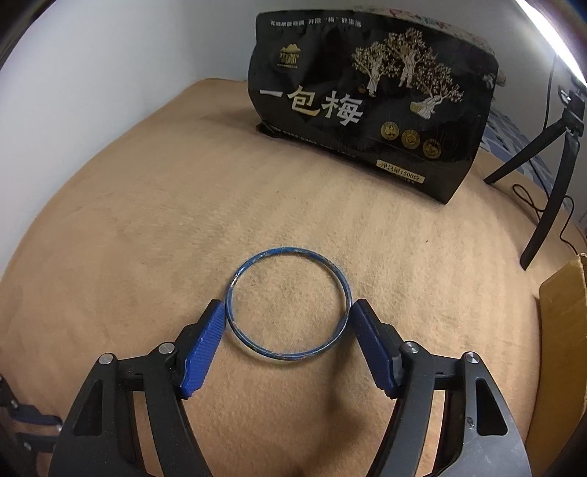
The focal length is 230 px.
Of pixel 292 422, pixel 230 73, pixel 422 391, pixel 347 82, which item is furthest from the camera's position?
pixel 230 73

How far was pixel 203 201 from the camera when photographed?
0.175 meters

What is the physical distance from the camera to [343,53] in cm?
14.0

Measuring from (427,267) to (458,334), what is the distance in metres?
0.053

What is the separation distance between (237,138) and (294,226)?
148mm

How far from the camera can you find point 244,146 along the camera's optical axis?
22.3 cm

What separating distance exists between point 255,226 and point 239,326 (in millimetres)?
71

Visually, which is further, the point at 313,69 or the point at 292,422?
the point at 313,69

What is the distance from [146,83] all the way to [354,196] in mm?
425

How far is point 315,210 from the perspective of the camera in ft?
0.547

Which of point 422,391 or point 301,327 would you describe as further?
point 301,327

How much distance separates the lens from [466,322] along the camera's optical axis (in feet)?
0.358

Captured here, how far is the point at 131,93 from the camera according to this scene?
0.861ft

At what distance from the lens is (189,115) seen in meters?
0.293

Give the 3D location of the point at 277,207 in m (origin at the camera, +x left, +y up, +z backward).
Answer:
(0.009, 0.027, -0.169)

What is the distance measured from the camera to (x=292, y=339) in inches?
4.43

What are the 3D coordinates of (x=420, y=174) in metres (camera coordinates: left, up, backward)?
(-0.115, 0.061, -0.168)
